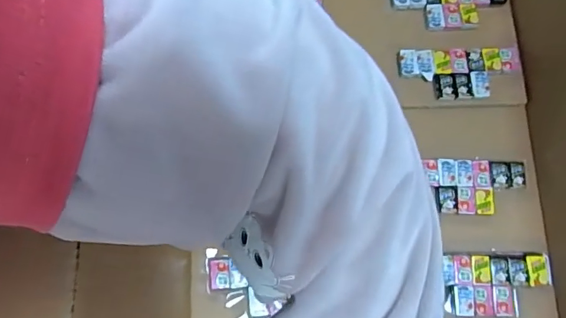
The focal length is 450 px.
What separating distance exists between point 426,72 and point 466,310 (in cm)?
22.6

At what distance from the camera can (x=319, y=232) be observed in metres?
0.165

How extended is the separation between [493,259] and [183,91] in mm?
382

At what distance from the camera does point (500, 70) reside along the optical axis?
0.444 metres

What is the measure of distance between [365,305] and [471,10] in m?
0.382

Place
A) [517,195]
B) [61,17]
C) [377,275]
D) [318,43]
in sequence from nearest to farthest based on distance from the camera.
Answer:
[61,17], [318,43], [377,275], [517,195]

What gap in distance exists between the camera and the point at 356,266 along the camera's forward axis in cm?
17.3

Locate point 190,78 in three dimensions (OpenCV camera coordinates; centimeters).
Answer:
(-2.3, -2.0, 11.3)

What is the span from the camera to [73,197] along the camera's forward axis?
0.115 m

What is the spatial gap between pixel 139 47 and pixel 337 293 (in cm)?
12.5

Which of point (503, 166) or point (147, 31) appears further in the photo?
point (503, 166)

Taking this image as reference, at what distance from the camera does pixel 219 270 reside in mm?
400

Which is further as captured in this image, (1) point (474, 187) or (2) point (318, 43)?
(1) point (474, 187)

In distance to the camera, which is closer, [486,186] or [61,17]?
[61,17]

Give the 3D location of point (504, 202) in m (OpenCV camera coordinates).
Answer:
(0.212, 0.042, 0.429)

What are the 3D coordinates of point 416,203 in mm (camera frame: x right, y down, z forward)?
(53, 18, 176)

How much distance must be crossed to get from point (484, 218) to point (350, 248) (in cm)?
30.9

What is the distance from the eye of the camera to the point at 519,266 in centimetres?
40.5

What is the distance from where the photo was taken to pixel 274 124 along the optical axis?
13.0cm

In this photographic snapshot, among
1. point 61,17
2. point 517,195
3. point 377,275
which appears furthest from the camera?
point 517,195

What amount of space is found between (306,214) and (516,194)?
34.6 centimetres

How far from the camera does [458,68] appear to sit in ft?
1.452

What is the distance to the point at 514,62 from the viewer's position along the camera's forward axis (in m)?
0.448
